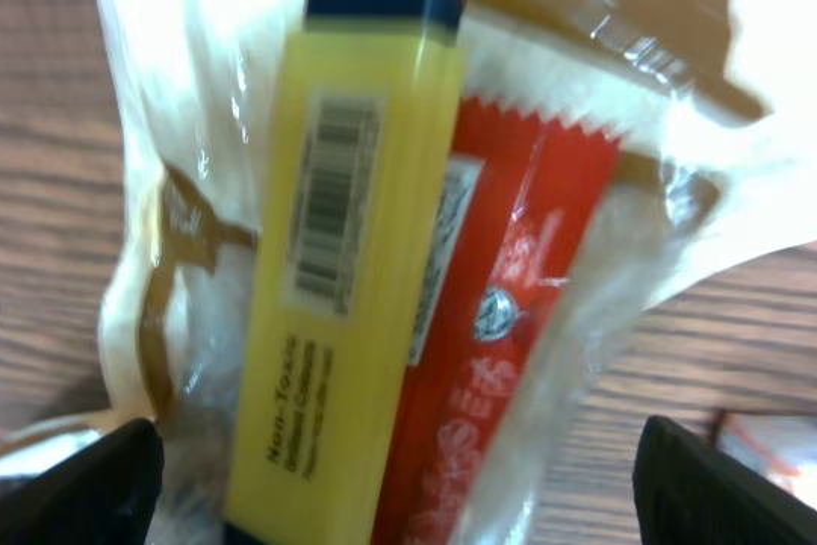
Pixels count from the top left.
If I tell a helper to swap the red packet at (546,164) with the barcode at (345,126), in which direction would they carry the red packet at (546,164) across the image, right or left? left
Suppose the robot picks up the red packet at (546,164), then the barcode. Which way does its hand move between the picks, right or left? left
